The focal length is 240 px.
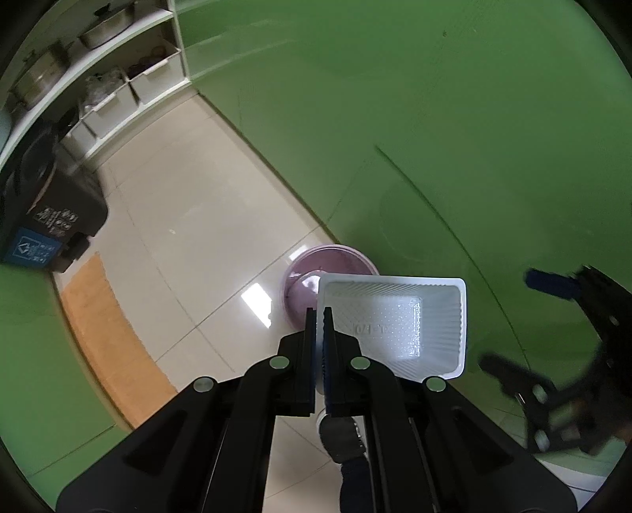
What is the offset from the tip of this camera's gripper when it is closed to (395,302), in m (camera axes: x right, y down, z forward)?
(0.047, -0.007, 0.005)

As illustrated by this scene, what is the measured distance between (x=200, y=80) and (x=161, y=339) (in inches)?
33.18

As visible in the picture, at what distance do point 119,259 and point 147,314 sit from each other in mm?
208

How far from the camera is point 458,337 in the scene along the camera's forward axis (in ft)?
0.347

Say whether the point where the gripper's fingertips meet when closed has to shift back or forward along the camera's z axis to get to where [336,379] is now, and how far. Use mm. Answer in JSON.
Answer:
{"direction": "back", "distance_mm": 57}

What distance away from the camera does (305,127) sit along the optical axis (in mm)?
393

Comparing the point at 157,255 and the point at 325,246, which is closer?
the point at 325,246

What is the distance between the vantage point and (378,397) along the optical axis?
0.060 meters

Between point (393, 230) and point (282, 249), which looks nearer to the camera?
point (393, 230)

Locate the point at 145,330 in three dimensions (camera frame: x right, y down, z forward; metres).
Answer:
(-0.504, 0.222, 0.563)

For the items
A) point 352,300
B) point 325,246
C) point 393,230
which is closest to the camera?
point 352,300

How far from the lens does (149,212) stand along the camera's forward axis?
0.634 metres

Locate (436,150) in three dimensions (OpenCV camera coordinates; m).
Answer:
(0.132, -0.114, 0.223)

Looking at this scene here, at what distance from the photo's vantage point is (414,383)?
0.070m

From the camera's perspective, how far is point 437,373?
0.104 m

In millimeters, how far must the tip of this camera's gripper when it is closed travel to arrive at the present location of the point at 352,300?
23

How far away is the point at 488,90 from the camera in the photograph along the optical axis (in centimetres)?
12.5

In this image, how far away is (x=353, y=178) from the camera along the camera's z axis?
0.394 meters

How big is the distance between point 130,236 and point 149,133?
0.417 metres

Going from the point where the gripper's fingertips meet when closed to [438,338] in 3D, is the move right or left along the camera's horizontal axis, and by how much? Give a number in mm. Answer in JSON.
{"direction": "right", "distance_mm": 69}

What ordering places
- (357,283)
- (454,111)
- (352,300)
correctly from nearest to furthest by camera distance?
(357,283)
(352,300)
(454,111)

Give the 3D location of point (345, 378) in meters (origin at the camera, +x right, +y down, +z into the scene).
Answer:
(0.010, 0.042, 0.074)

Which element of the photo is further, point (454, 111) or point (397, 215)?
point (397, 215)

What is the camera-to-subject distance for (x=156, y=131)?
689mm

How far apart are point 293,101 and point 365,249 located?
0.353 m

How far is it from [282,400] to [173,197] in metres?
0.769

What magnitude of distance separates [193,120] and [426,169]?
847 millimetres
